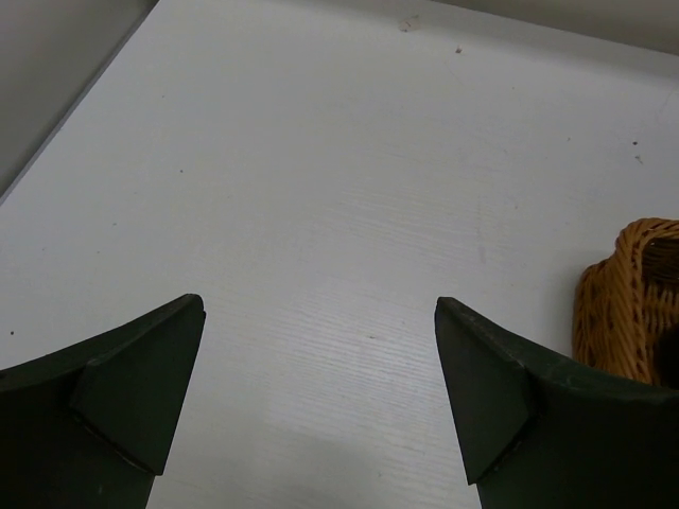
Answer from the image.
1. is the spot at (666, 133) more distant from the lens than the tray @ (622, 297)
Yep
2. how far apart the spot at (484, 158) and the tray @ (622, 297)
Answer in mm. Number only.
169
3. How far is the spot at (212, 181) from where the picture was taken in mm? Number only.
341
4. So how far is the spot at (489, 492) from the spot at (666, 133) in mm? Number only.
451
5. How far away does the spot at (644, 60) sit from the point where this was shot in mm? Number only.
444
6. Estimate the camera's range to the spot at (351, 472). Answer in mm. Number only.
251
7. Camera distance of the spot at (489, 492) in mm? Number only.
97
